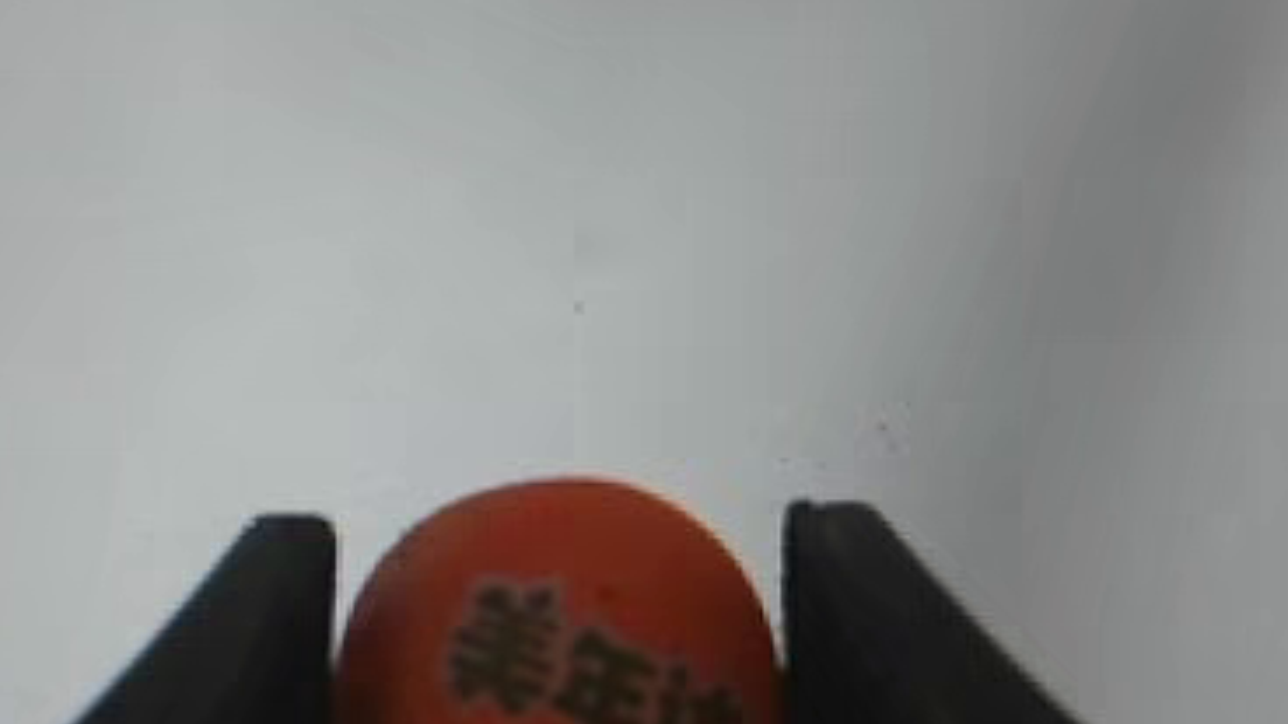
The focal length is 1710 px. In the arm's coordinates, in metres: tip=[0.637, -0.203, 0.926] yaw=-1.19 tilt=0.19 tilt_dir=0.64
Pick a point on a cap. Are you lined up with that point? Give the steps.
Cap: at (558, 701)
Where the gripper would land: (568, 652)
Gap right in the image ≈ 0.000 m
Gap up in the image ≈ 0.004 m
Image right, in the arm's axes = (cos(yaw), sin(yaw)) = (cos(-1.19), sin(-1.19)) = (0.372, -0.928)
Image up, in the arm's axes = (-sin(yaw), cos(yaw)) = (0.928, 0.372)
Move = gap right × image right + gap up × image up = 0.000 × (0.372, -0.928) + 0.004 × (0.928, 0.372) = (0.004, 0.001) m
New position = tip + move = (0.637, -0.203) + (0.004, 0.001) = (0.641, -0.202) m
Length of the move = √(0.004² + 0.001²) = 0.004 m
Lined up (within 0.02 m)? 0.004 < 0.02, so yes
